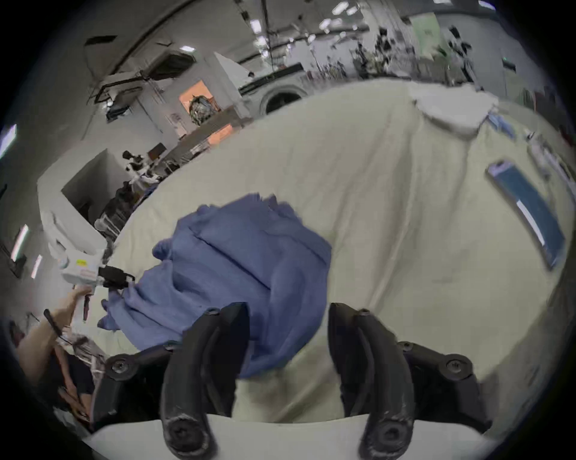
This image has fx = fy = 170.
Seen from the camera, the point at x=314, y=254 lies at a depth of 15.1 cm.
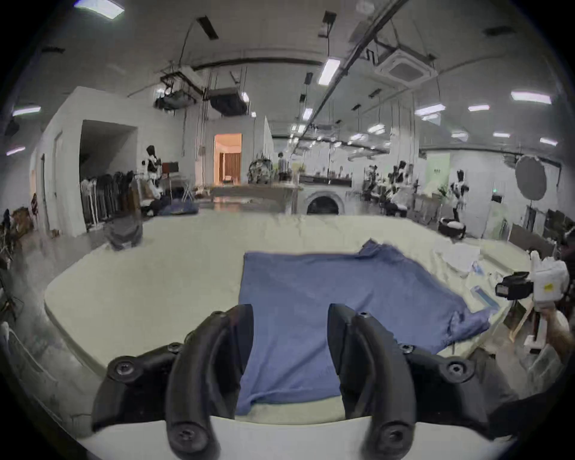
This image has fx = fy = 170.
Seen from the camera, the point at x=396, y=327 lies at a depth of 29.3 cm.
